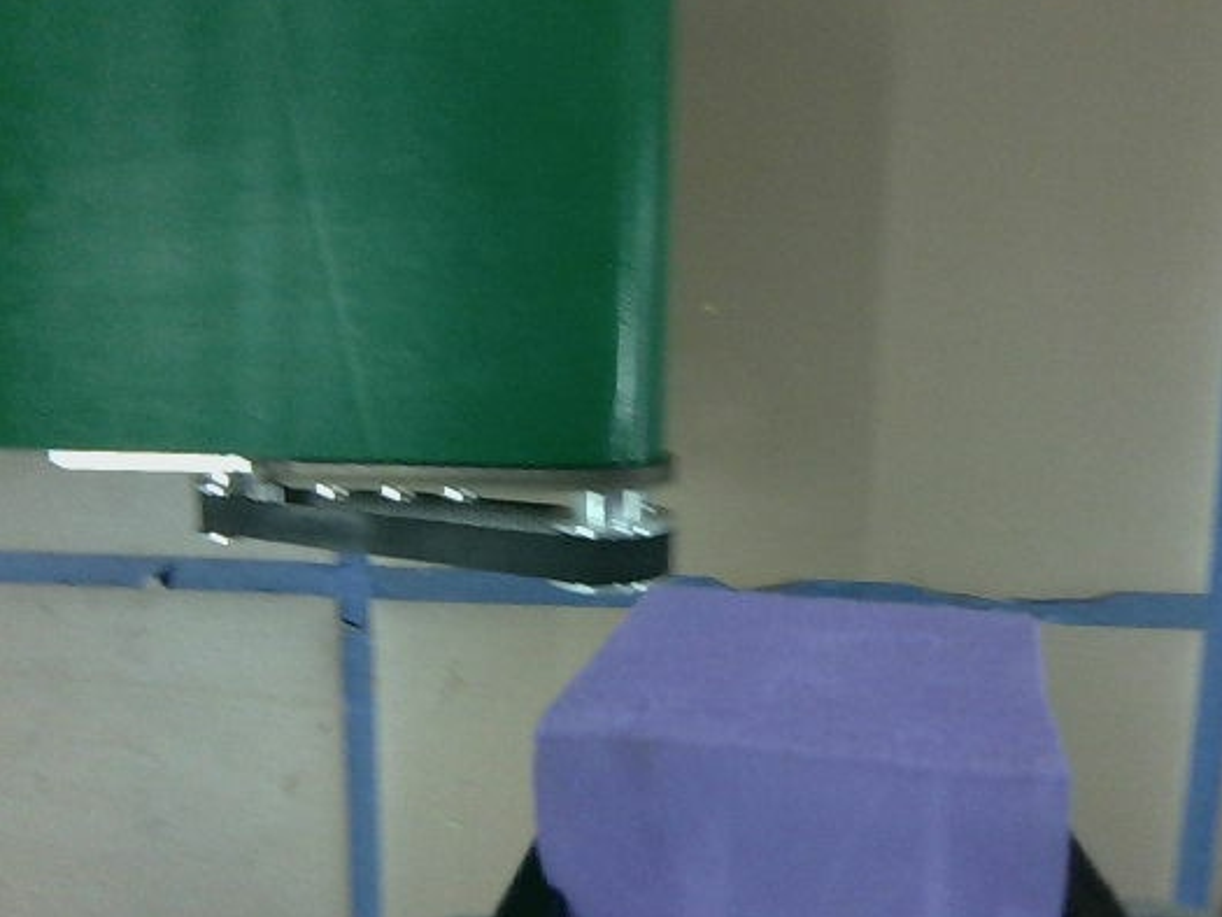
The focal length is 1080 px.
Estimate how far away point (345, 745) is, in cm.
32.0
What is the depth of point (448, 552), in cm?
23.8
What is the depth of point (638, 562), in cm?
22.8
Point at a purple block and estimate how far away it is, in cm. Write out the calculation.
Location: (801, 794)
Opposite edges: (538, 800), (1067, 800)
Size in the image = 1067 − 538 = 529 px
Real size ≈ 5.9 cm
Depth = focal length × real size ÷ size in the image = 1080 × 5.9 ÷ 529 = 12.0 cm
